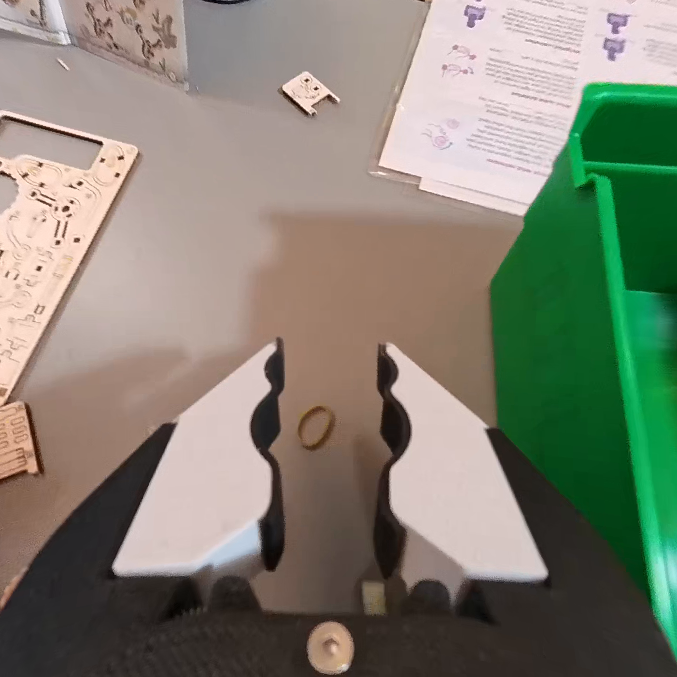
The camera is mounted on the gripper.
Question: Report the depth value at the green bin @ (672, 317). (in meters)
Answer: It's about 0.22 meters away.

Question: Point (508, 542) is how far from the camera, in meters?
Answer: Approximately 0.06 meters.

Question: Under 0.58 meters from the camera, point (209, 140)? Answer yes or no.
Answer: Yes

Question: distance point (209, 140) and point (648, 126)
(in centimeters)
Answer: Roughly 22 centimeters in a straight line.

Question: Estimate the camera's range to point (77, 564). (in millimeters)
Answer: Estimated at 58 millimeters.

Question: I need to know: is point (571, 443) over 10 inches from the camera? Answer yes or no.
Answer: No

